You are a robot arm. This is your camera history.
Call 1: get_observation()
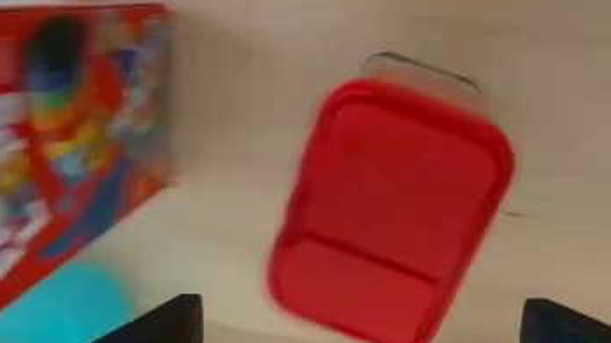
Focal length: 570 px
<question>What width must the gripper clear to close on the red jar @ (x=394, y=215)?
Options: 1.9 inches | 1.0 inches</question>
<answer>1.9 inches</answer>
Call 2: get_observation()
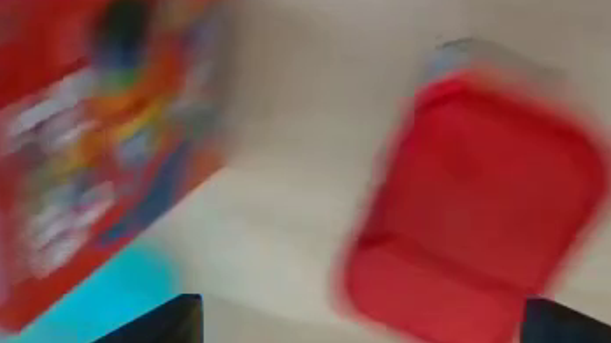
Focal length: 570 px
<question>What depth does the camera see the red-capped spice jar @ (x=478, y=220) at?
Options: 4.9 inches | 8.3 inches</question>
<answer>4.9 inches</answer>
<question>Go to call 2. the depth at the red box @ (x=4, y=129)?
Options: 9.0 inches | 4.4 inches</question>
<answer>4.4 inches</answer>
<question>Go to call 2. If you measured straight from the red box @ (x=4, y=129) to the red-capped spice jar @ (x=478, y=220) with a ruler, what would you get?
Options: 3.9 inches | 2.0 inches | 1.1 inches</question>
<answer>3.9 inches</answer>
